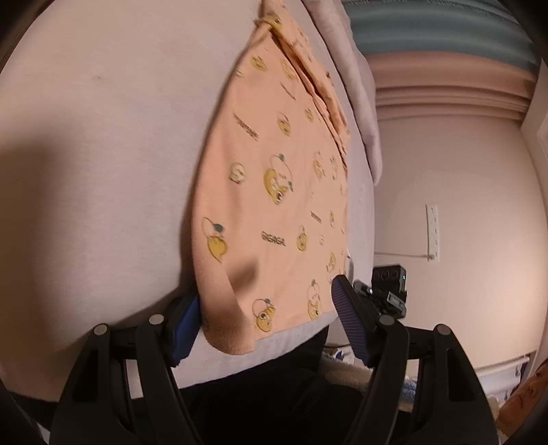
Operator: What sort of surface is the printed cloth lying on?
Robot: A padded, pale greyish surface
Operator: If you stretched a string from the small peach garment at pixel 274,192 straight to the socket strip at pixel 432,233, how long would it be? Answer in a sentence.
Robot: The real-world distance between the small peach garment at pixel 274,192 and the socket strip at pixel 432,233 is approximately 1.615 m.
Operator: For this image, determine the depth of the socket strip at pixel 432,233. Answer in a sentence.
Robot: From the look of it, the socket strip at pixel 432,233 is 1.274 m from the camera.
Operator: What's the z-distance of the small peach garment at pixel 274,192 from the camera? Answer in a sentence.
Robot: The camera is separated from the small peach garment at pixel 274,192 by 0.187 m.
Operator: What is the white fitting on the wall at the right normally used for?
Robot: Plugging in electrical devices
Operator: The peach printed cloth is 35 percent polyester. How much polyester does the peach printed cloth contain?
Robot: 35 percent
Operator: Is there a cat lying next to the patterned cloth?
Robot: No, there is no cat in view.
